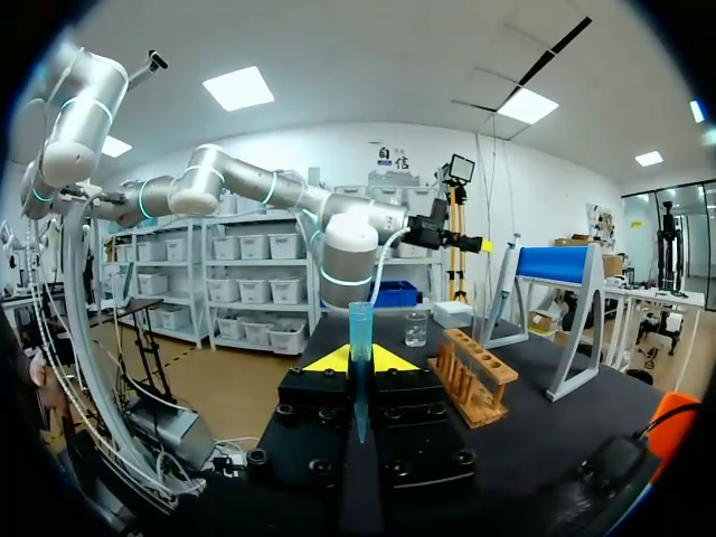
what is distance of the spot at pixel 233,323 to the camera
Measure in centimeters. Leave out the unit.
207.1
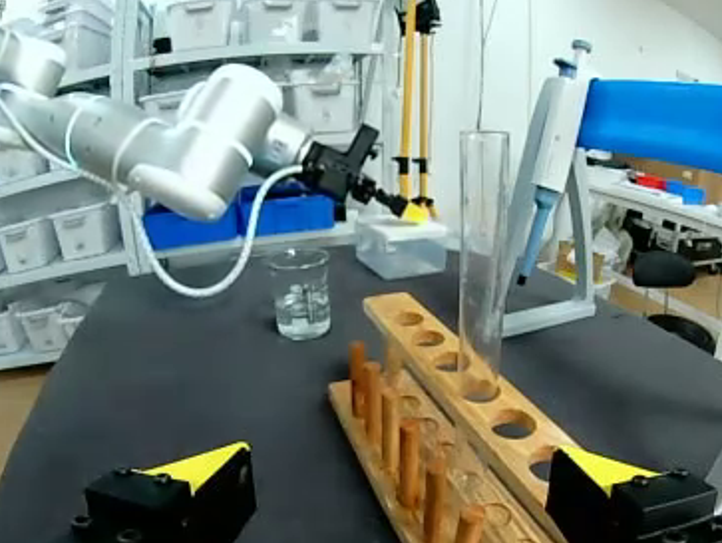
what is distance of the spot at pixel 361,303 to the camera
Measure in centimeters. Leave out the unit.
52.2
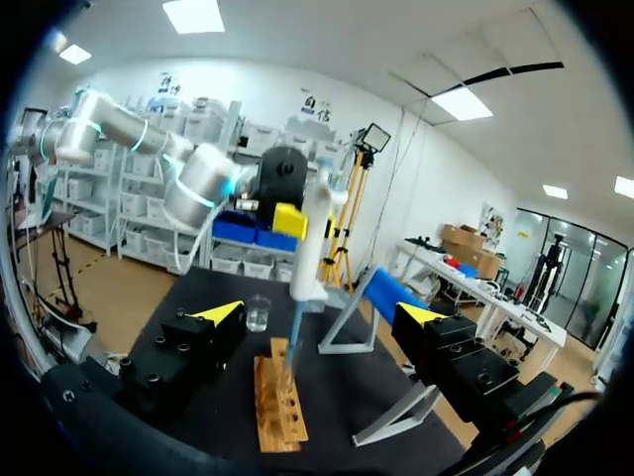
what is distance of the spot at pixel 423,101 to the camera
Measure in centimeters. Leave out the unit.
205.5
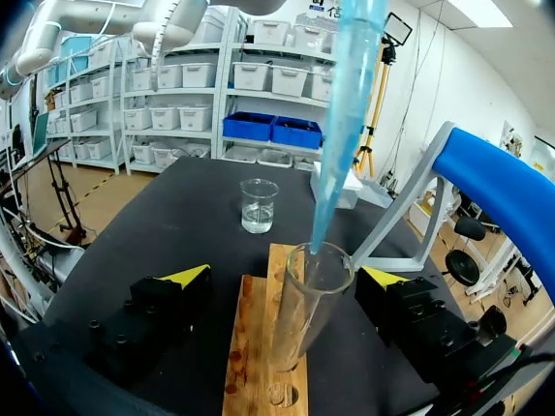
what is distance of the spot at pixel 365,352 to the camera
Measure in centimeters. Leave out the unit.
19.7
